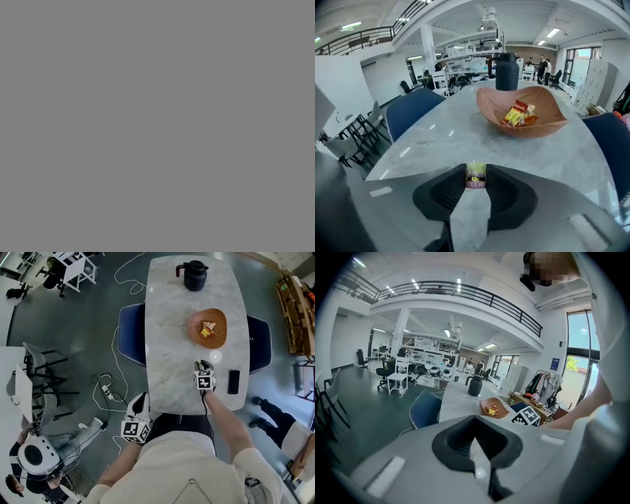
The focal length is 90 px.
Between point (462, 138) and point (409, 135), the nearer to the camera turns out to be point (462, 138).
The estimated distance from point (530, 166) to point (502, 72) is forty-four centimetres.
Comparing point (514, 92) and point (502, 72), the more distant object is point (502, 72).
In camera coordinates, point (460, 81) has a depth of two hundred eighteen centimetres.
Seen from the camera, point (530, 166) lies at a depth of fifteen centimetres.
Point (537, 168) appears at a camera distance of fourteen centimetres.
